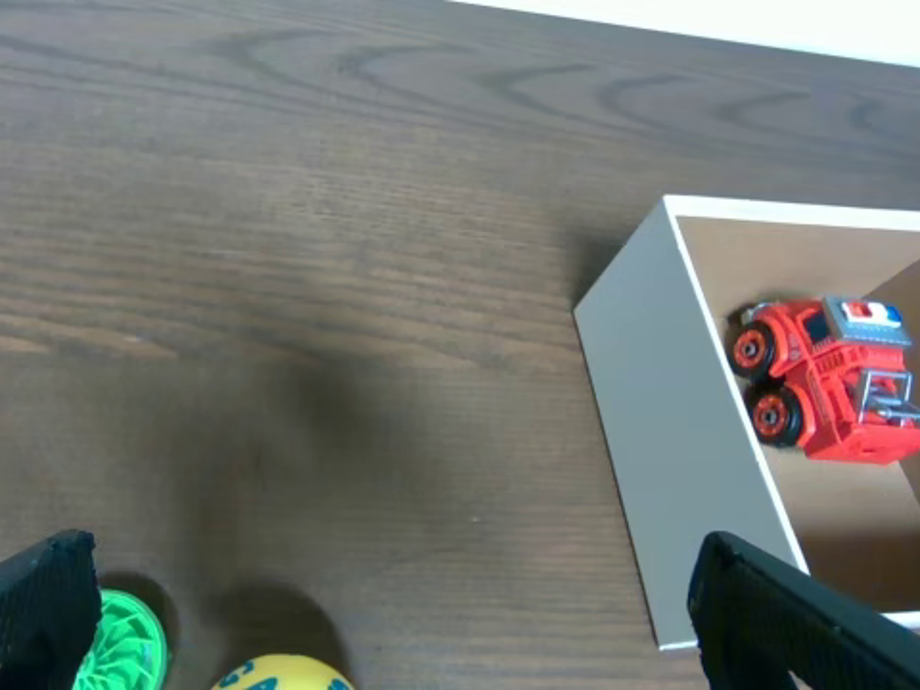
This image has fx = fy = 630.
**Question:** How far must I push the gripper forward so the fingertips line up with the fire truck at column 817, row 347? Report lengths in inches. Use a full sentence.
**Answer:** The gripper's remaining advance to be level with the fire truck at column 817, row 347 is 8.6 inches.

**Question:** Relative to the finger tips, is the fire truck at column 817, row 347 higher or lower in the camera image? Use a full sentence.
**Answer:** In the camera image, the fire truck at column 817, row 347 appears higher than the finger tips.

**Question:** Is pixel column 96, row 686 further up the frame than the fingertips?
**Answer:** No.

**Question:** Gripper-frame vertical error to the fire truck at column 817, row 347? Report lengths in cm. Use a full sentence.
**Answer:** In the end effector's frame, the vertical correction needed to align with the fire truck at column 817, row 347 is 7.0 centimeters down.

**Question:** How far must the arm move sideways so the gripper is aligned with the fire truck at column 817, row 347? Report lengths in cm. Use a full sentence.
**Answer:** The left-right offset of the fire truck at column 817, row 347 with respect to the end effector is 22.5 centimeters right.

